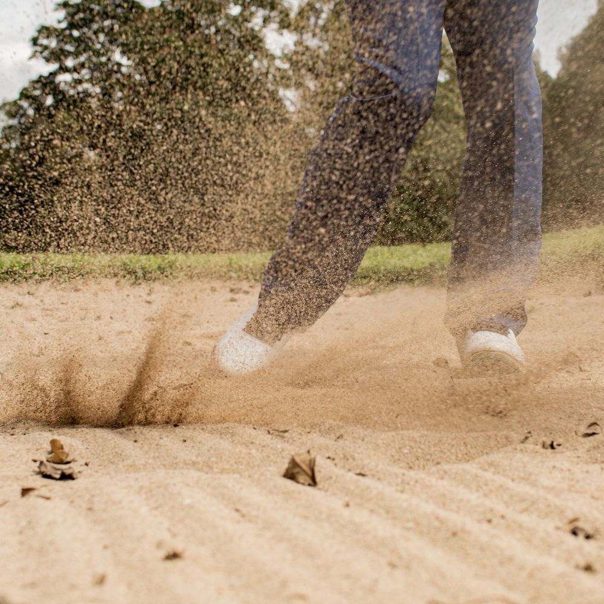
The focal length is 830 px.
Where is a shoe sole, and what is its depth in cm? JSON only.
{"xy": [493, 364], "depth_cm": 148.8}
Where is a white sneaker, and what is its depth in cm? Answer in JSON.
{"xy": [244, 349], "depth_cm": 156.6}
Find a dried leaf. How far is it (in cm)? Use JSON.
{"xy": [57, 471], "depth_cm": 115.0}
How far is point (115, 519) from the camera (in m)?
1.004
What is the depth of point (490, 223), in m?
1.631
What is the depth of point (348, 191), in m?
1.559
